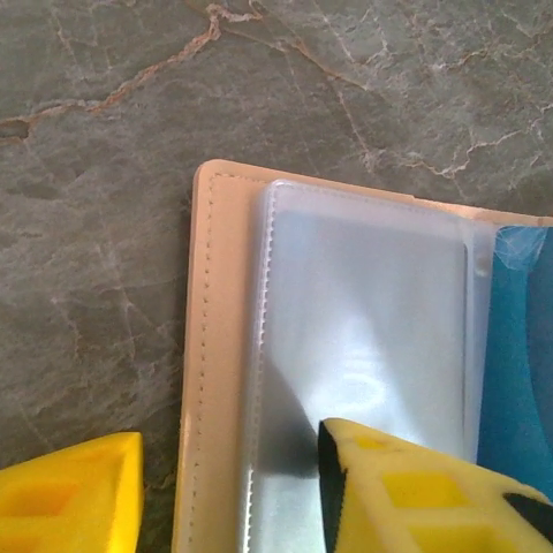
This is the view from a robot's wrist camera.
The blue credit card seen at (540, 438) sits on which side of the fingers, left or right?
right

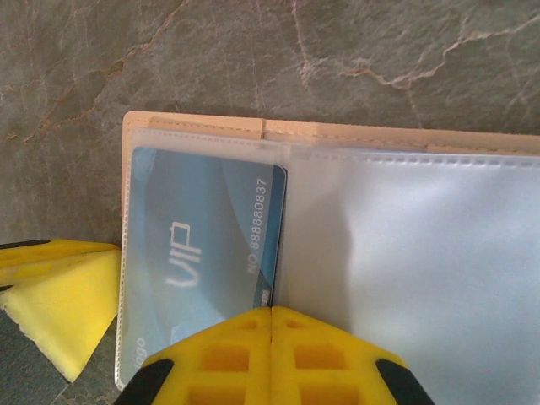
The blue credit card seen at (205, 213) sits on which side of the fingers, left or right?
left

